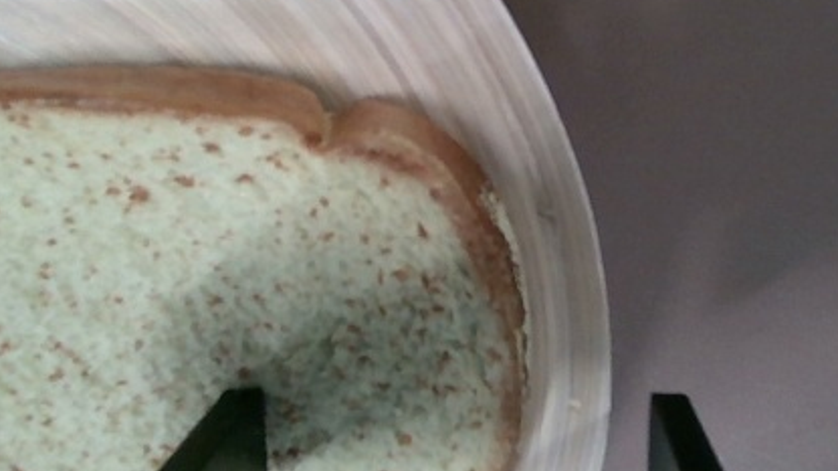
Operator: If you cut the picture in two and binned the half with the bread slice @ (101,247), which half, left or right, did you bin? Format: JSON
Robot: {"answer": "left"}
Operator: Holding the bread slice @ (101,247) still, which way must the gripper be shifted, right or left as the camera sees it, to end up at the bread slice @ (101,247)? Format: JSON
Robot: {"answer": "left"}
